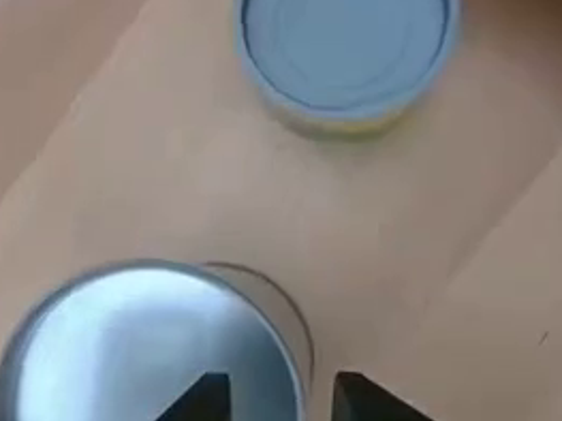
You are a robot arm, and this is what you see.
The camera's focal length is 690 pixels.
Question: depth from camera for the small flat can near x=347, y=11
Round it. Don't use digits.
Answer: Twenty-two centimetres.

Question: Kindly provide the distance between the spot at pixel x=355, y=381 and the small flat can near x=347, y=11. Round it. Don't use digits.
Answer: Fourteen centimetres.

Question: I'm trying to figure out if the spot at pixel x=355, y=381 or the spot at pixel x=306, y=159 is closer to the camera. Which?
Answer: The spot at pixel x=355, y=381.

